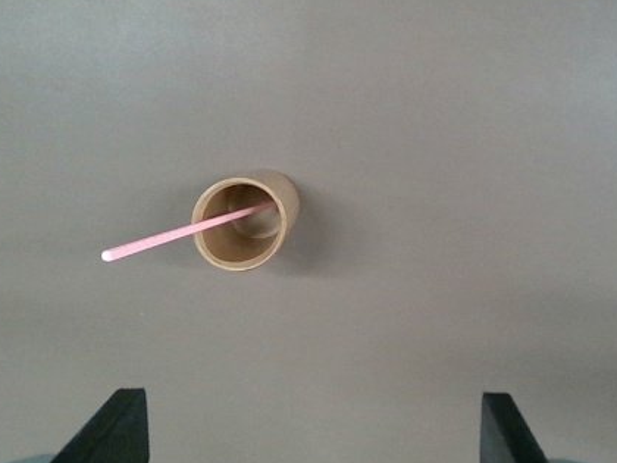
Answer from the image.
Find the real distance, not the image one, between the spot at [298, 340] and the spot at [171, 221]. -> Best guess: 191mm.
What's the range from the camera to the spot at [52, 99]? -> I'd estimate 615mm.
Check whether the distance from the camera to the spot at [171, 221] is below 1300mm. -> Yes
Estimate how far from the lens the spot at [589, 138] is. -> 573mm from the camera.
What distance separates the spot at [319, 288] from the camera? -> Somewhere near 629mm.
Along the viewing direction, how far away is the spot at [298, 340]? -> 642mm or so.
